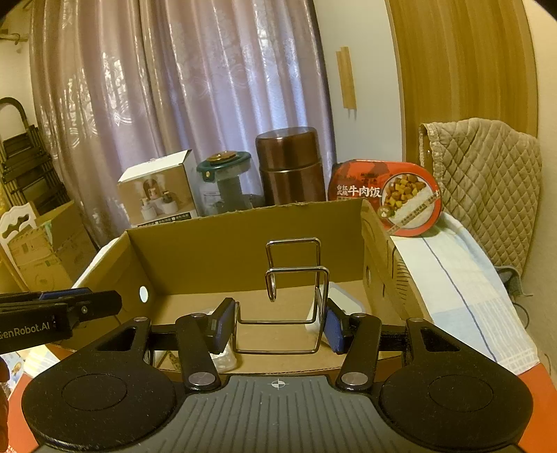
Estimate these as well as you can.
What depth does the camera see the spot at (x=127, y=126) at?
46.4 inches.
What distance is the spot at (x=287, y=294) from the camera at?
14.1 inches.
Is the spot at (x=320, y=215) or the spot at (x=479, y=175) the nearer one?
The spot at (x=320, y=215).
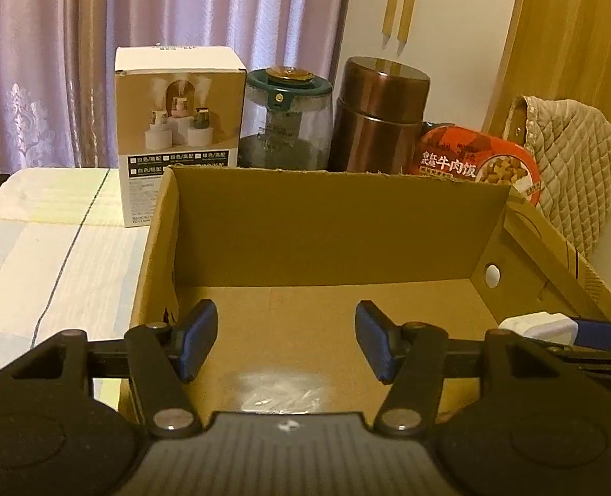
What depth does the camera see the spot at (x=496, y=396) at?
2.6 inches.
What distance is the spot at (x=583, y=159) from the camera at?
24.3 inches.
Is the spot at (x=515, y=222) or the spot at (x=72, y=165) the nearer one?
The spot at (x=515, y=222).
